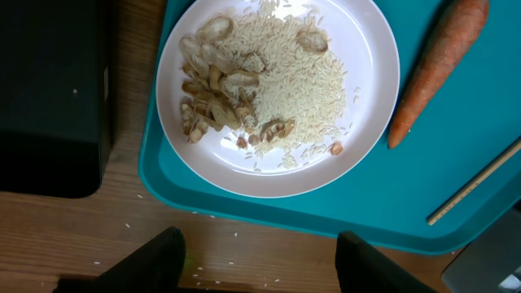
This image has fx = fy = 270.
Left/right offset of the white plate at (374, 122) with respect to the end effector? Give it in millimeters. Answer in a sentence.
The lateral shift required before the jaws line up with the white plate at (374, 122) is 99 millimeters right.
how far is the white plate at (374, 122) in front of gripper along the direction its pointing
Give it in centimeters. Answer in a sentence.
Depth-wise, along the approach, the white plate at (374, 122) lies in front of the fingers by 14.5 centimeters.
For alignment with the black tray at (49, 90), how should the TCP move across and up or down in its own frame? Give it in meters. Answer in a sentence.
The in-plane displacement from the gripper axis to the black tray at (49, 90) amounts to 0.164 meters left and 0.022 meters up.
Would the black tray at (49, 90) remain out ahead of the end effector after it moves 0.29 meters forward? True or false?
False.
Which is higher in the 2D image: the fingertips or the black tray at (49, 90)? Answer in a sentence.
The black tray at (49, 90) is higher in the 2D image.
